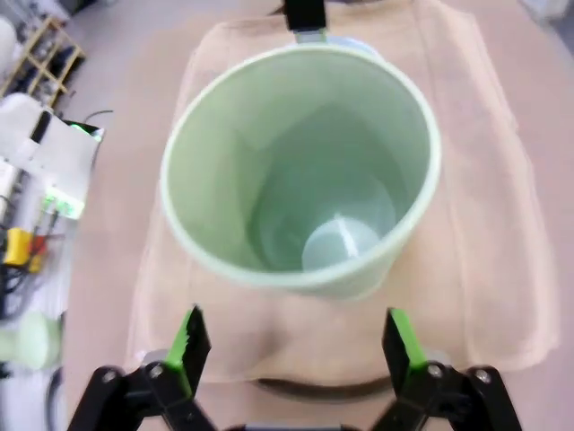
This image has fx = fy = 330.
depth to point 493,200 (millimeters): 213
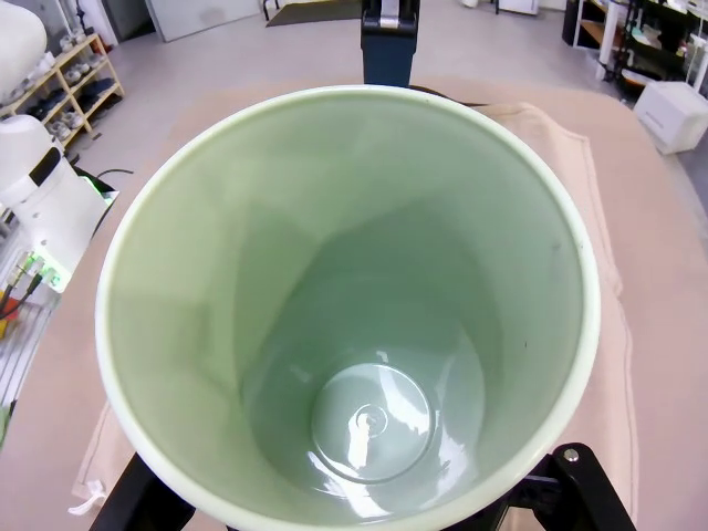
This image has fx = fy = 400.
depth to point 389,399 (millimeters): 166
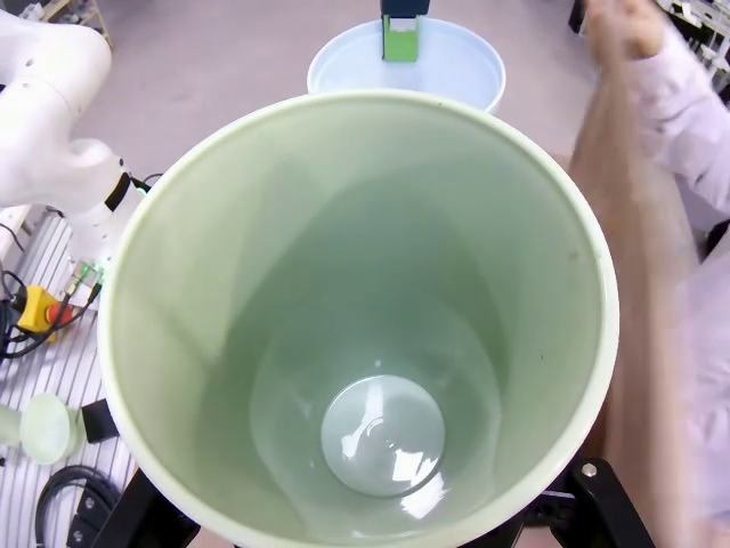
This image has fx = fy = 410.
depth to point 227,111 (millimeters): 1877
